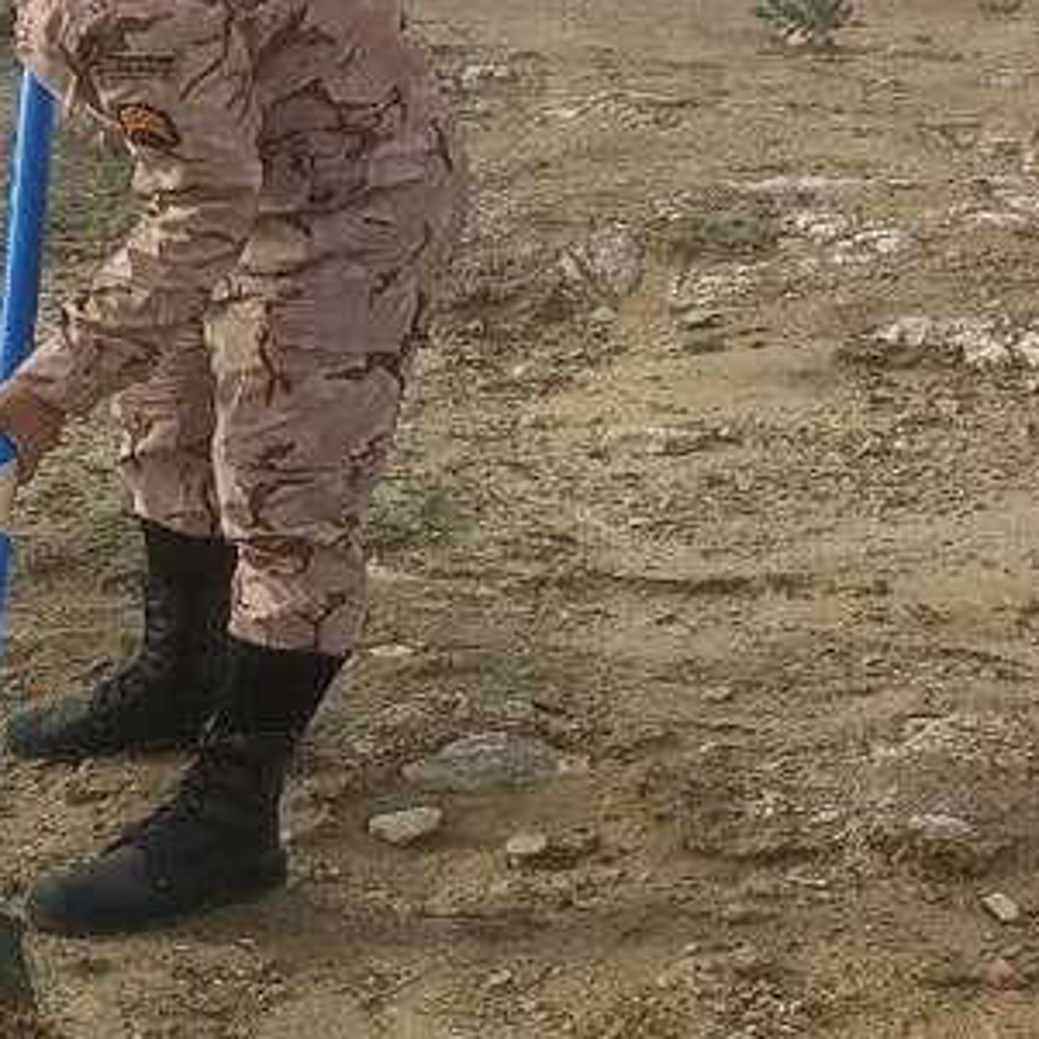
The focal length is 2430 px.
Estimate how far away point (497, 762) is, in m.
3.365
